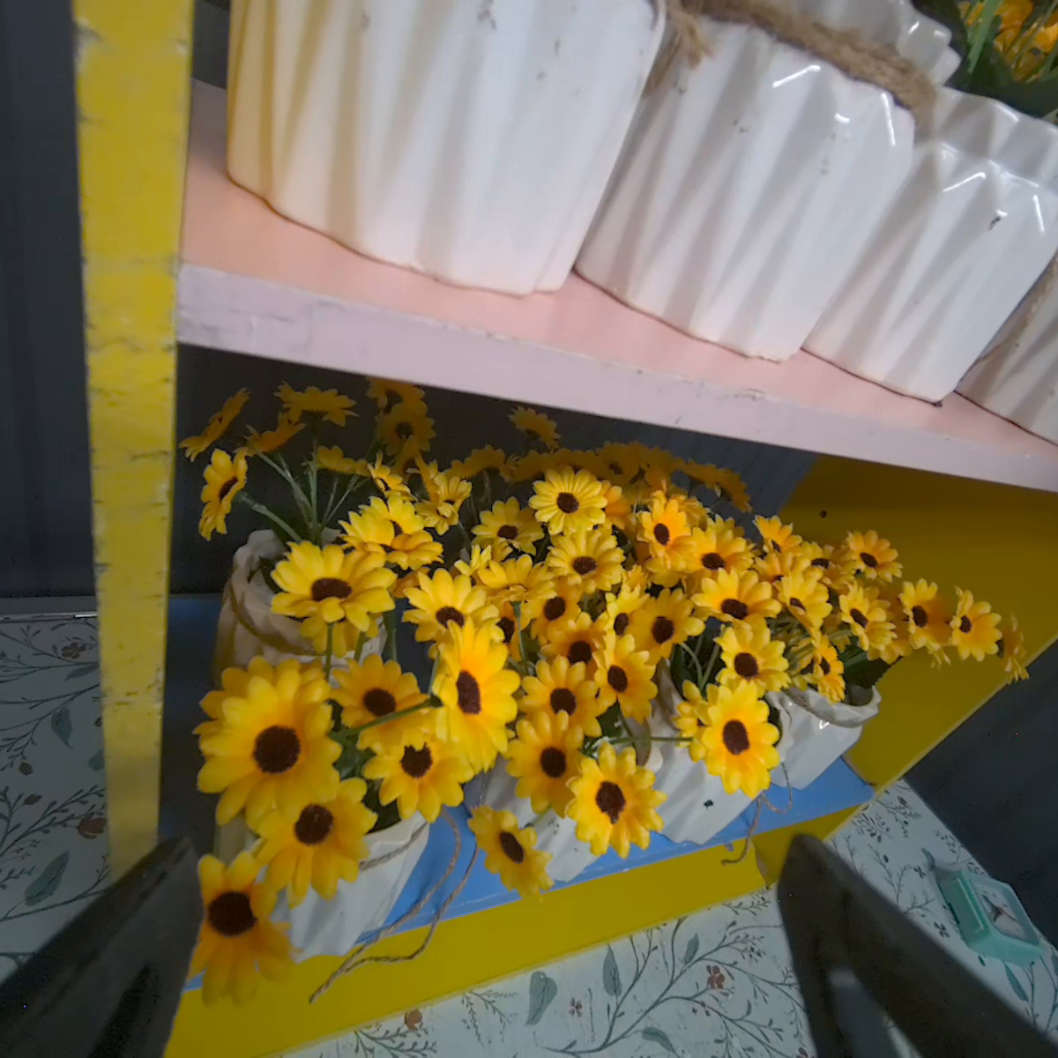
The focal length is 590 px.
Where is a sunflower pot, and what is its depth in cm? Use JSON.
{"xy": [425, 126], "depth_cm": 10.9}
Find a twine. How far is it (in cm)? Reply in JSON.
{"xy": [842, 49], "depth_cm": 13.9}
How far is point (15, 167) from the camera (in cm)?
35.1
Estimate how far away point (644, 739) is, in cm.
30.0
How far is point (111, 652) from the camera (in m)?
0.13
